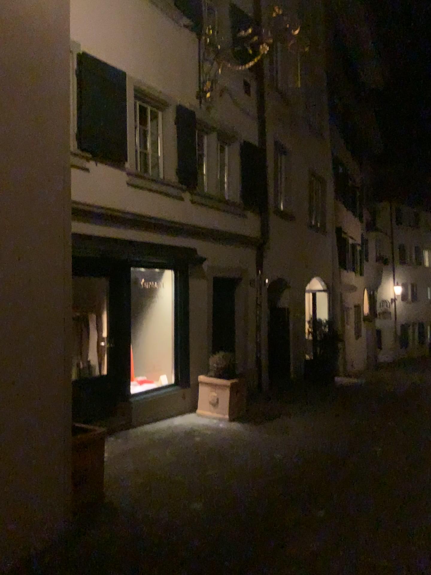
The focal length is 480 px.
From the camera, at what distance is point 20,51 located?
284cm

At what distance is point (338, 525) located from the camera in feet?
11.6

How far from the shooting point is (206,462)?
192 inches

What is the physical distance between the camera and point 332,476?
4.57 meters

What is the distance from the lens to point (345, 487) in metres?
4.28

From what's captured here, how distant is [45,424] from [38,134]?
178 centimetres

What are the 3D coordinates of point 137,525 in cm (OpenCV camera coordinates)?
(-55, 174, 342)

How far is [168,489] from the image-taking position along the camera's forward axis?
162 inches

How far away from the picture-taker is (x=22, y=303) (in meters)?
2.83

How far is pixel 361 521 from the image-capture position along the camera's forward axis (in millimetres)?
3611

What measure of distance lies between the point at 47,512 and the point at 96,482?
1063 millimetres

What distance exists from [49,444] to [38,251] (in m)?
1.21

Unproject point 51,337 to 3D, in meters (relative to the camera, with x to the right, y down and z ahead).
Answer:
(-1.03, 0.35, 3.03)

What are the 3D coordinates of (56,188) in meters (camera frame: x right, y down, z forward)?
(-1.01, -0.59, 3.06)

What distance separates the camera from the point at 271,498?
4.03 metres
